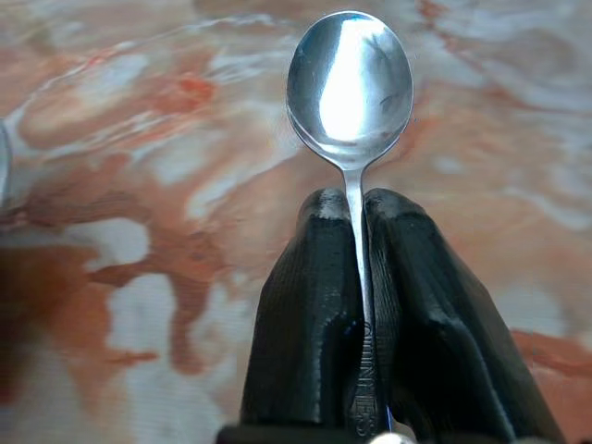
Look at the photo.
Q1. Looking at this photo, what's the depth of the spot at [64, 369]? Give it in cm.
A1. 10.5 centimeters

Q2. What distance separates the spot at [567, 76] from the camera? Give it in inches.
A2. 8.1 inches

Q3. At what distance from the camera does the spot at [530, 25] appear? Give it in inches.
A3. 9.9 inches

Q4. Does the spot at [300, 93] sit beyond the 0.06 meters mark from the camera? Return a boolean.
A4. true

